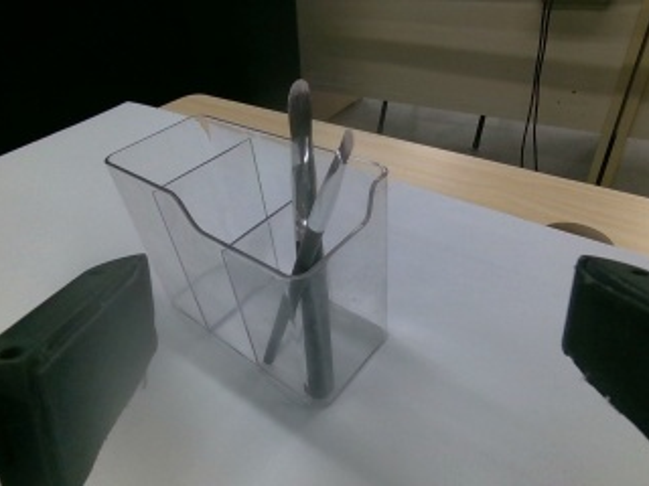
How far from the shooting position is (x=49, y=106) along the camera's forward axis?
0.770 m

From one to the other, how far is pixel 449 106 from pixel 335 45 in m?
0.463

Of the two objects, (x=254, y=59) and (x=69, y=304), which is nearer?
(x=69, y=304)

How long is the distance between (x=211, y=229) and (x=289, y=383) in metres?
0.089

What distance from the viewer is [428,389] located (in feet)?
0.683

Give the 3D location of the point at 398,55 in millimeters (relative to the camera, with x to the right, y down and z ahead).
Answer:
(242, -614, 1436)

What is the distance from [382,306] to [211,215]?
98mm

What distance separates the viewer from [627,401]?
7.6cm

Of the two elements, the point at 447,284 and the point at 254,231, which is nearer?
the point at 254,231

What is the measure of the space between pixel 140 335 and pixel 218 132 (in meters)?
0.176

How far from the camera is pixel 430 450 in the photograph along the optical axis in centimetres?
18.6

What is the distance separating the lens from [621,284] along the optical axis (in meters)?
0.076

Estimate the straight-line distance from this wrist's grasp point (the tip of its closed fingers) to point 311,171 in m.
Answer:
0.085

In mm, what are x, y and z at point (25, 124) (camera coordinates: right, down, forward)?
(-516, -205, 747)

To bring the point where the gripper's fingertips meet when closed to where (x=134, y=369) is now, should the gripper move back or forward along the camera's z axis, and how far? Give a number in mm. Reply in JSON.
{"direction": "back", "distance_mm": 32}

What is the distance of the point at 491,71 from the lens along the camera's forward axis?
1289 millimetres

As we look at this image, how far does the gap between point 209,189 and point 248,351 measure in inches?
3.29

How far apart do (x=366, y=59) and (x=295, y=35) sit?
34.2 centimetres

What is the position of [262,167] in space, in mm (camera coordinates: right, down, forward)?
(-32, -40, 230)

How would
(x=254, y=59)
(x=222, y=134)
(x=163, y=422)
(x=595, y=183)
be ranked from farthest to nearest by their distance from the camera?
1. (x=595, y=183)
2. (x=254, y=59)
3. (x=222, y=134)
4. (x=163, y=422)

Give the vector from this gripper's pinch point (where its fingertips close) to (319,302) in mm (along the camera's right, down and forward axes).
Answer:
(-10, 16, 53)

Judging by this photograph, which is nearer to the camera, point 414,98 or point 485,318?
point 485,318

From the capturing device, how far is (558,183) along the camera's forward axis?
0.368 m

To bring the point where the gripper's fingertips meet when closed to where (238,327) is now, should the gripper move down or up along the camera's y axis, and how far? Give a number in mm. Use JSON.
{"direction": "down", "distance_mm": 34}

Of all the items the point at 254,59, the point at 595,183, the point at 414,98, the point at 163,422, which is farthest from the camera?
the point at 414,98

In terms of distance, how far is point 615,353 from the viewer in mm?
77

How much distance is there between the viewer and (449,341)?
229 millimetres
